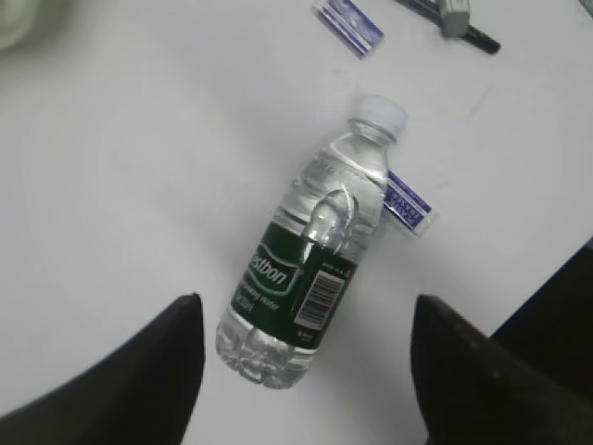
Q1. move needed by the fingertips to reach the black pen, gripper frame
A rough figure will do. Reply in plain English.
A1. From the current fingertip position, the black pen is reached by moving 0.11 m right, 0.07 m up and 0.22 m forward.

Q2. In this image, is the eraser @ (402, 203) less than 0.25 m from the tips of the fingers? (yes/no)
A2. yes

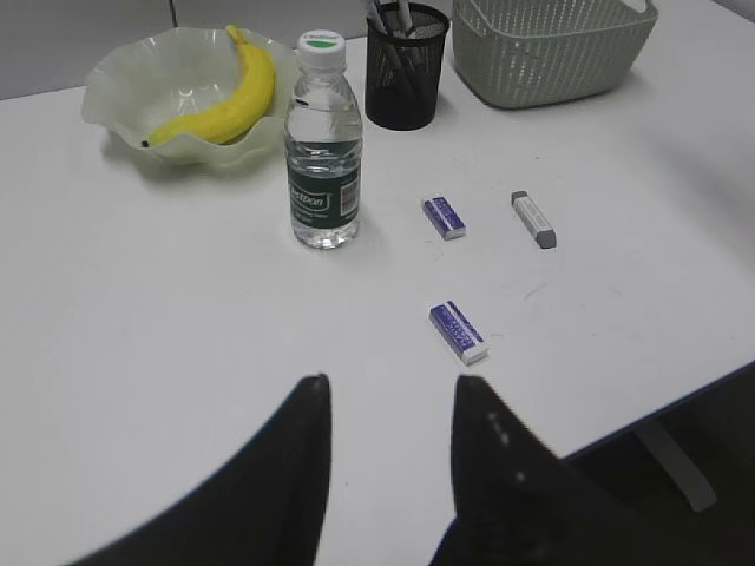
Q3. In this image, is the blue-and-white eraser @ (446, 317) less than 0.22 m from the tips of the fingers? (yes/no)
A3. no

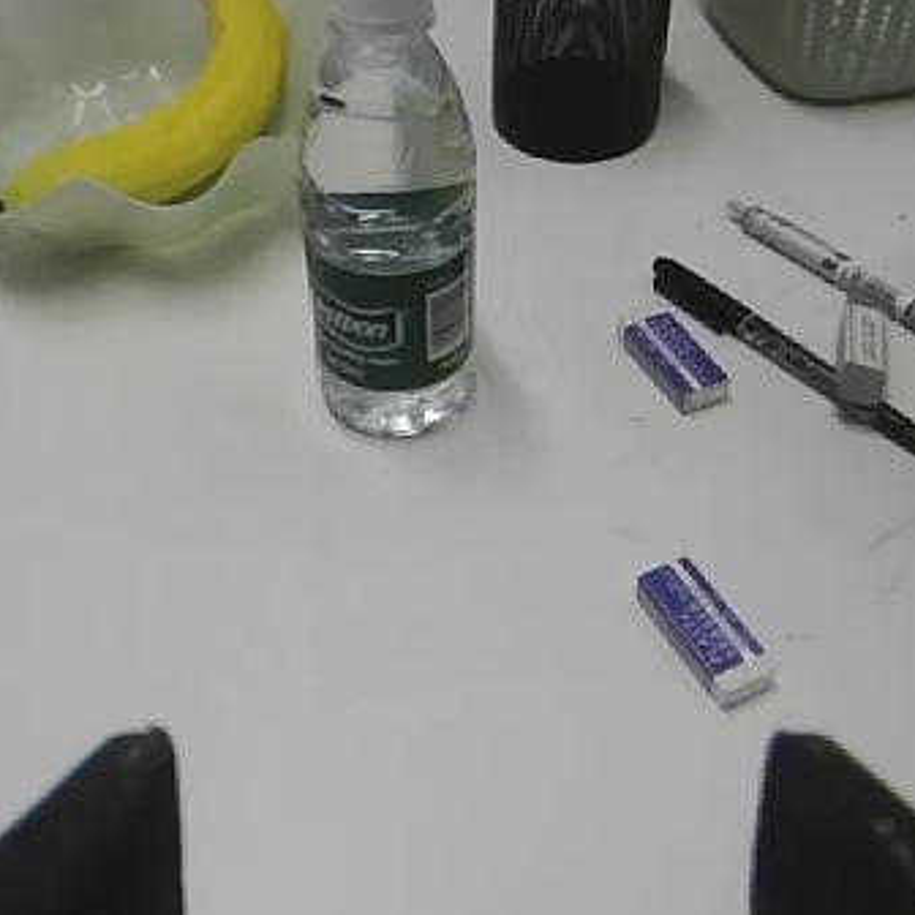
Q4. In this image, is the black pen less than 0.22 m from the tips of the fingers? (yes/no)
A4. no

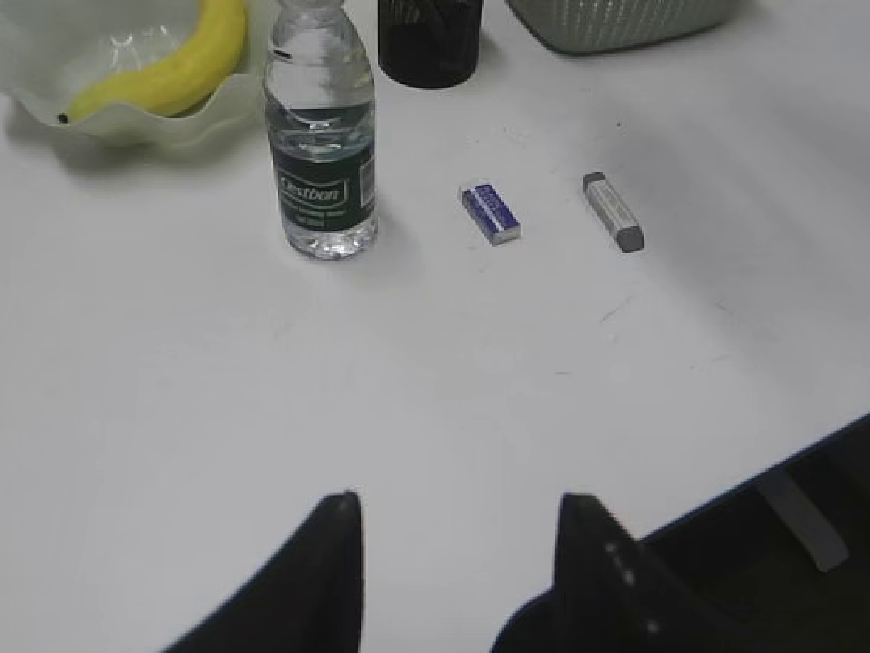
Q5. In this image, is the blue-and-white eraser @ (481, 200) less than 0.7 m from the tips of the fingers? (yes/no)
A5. yes

